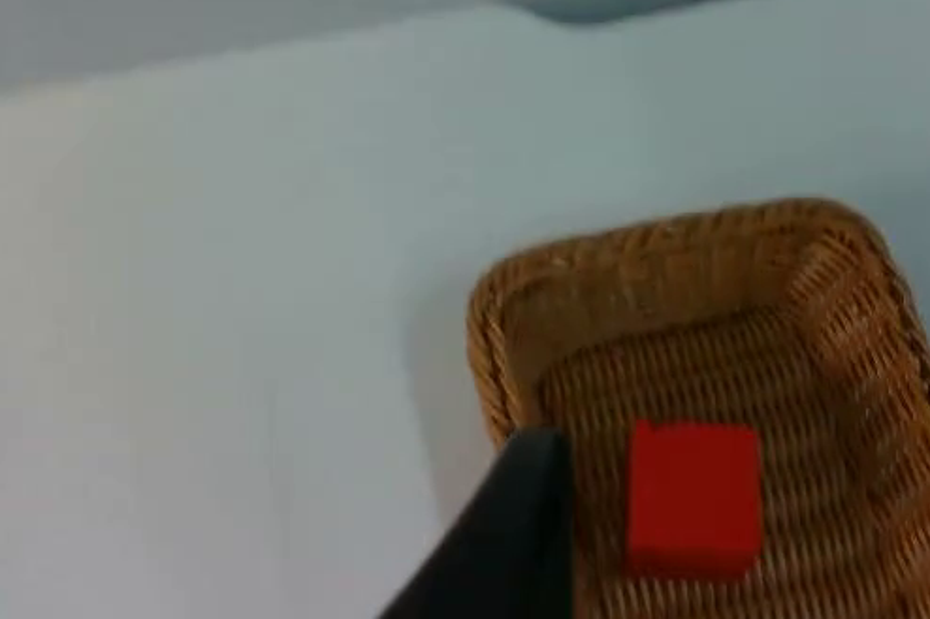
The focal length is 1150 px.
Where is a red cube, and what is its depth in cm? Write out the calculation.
Position in the image: (693, 473)
Opposite edges: (693, 576), (697, 423)
Apparent size = √((697 − 693)² + (576 − 423)²) = 153 px
Actual size ≈ 5.9 cm
Distance from the camera = focal length × actual size ÷ apparent size = 1150 × 5.9 ÷ 153 = 44.3 cm
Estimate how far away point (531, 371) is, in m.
0.506
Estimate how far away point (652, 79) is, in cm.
61.5
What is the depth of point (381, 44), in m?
0.606
